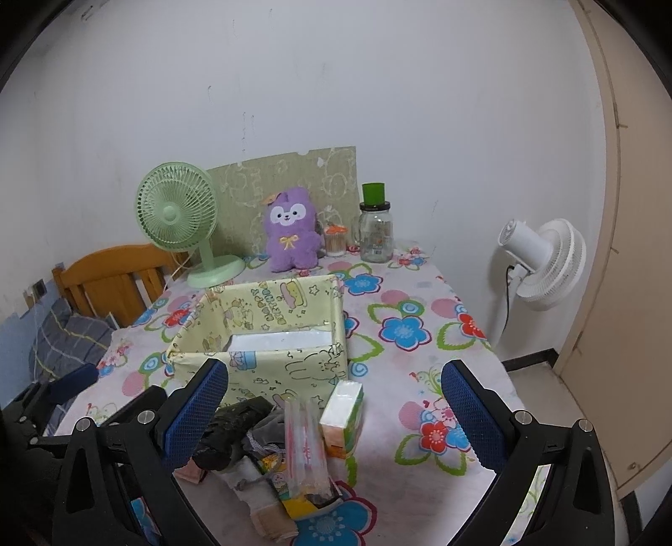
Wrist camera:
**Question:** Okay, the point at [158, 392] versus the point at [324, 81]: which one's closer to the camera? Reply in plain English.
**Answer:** It's the point at [158, 392].

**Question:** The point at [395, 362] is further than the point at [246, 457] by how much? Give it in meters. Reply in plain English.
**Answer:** by 0.124 metres

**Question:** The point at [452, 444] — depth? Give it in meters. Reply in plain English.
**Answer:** It's about 0.212 metres away.

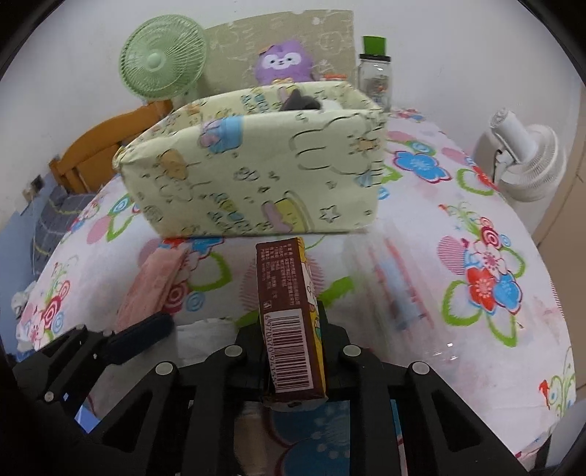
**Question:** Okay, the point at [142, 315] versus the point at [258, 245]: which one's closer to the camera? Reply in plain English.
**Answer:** It's the point at [258, 245].

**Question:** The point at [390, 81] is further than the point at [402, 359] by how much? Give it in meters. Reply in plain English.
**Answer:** by 0.258 metres

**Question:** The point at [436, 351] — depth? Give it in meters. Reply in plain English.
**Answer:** It's about 0.091 metres away.

